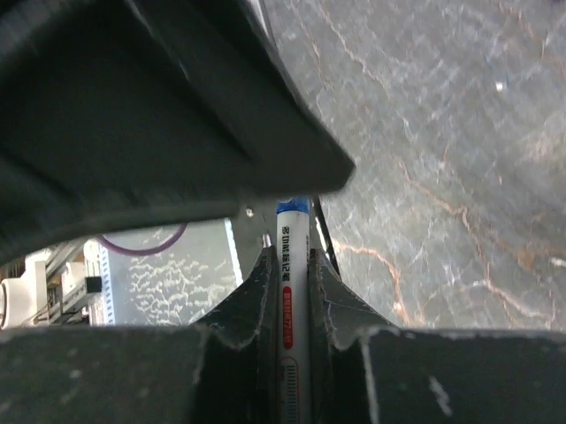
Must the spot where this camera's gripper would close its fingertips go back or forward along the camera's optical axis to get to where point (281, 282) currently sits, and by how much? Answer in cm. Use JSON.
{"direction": "back", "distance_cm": 4.3}

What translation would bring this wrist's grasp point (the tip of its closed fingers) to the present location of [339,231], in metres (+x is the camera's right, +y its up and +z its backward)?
(0.041, 0.001, -0.166)

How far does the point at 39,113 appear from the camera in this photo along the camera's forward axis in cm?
7.1

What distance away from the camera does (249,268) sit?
390 mm

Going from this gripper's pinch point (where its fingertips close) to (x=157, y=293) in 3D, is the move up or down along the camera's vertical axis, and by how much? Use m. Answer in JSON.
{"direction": "down", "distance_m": 0.095}

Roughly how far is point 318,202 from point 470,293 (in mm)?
143

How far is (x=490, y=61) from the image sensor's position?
234mm

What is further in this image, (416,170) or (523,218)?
(416,170)

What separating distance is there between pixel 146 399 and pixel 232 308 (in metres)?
0.057

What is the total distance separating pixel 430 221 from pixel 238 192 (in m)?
0.201

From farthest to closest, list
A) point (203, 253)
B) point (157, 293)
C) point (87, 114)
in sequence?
point (157, 293) > point (203, 253) > point (87, 114)

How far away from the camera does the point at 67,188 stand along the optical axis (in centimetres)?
7.2

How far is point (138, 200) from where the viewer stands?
79mm

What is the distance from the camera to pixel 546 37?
0.213 m

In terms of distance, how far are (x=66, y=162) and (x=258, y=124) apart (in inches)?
1.74

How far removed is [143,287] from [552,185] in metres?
0.516

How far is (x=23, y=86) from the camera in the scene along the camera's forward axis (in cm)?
7.0

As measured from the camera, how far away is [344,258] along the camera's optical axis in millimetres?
310

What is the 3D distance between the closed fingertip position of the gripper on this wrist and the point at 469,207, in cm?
14.8

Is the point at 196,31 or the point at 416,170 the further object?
the point at 416,170

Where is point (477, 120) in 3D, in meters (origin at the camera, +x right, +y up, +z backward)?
(0.125, 0.059, -0.239)

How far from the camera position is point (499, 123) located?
22.9 cm

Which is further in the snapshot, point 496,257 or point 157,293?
point 157,293

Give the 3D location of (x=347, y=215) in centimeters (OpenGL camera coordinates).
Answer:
(5.3, -0.3, -31.0)

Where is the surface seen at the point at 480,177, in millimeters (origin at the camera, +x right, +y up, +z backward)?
(125, 22, -236)

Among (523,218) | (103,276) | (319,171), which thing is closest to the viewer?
(319,171)
